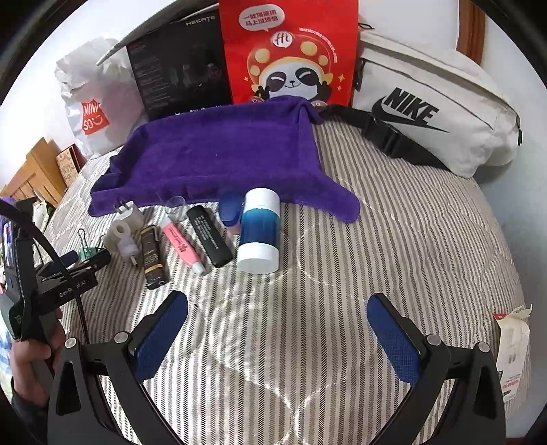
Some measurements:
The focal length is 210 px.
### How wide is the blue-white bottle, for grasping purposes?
3.4 cm

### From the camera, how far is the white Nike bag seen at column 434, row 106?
About 21.3 cm from the camera.

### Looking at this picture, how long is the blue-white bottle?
around 8.0 cm

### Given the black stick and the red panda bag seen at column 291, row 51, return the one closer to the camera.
It looks like the black stick is nearer.

